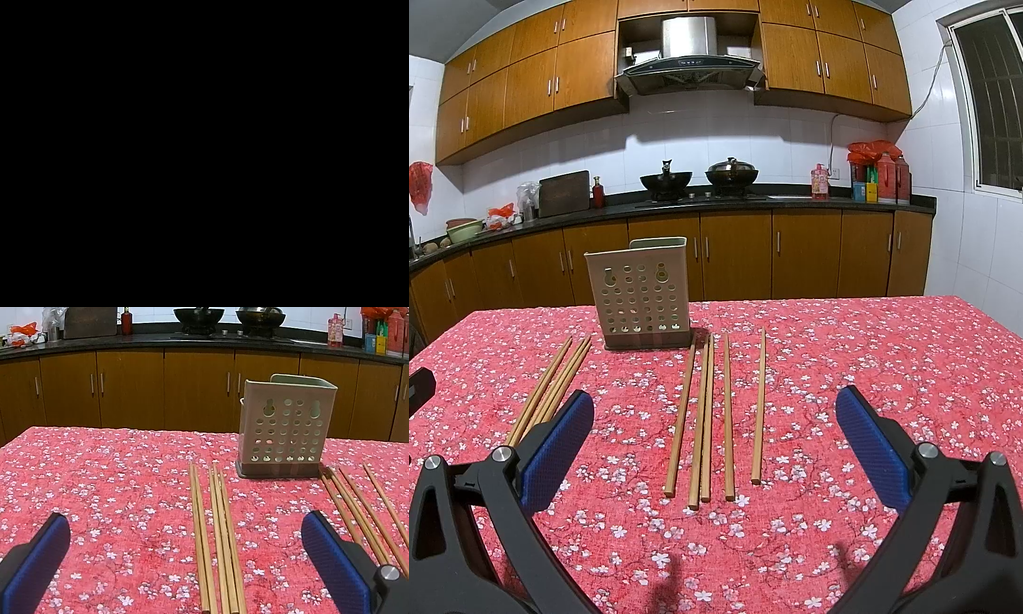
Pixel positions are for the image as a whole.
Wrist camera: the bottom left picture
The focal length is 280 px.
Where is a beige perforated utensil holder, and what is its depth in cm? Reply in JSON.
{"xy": [286, 429], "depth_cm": 37.5}
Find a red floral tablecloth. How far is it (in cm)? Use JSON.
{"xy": [120, 496], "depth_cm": 35.6}
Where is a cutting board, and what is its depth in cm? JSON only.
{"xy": [91, 317], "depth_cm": 184.3}
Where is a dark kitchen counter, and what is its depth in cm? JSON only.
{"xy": [143, 340], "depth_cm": 148.5}
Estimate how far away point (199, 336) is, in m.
1.56
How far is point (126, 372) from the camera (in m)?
1.49
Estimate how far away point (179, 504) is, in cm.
34.5
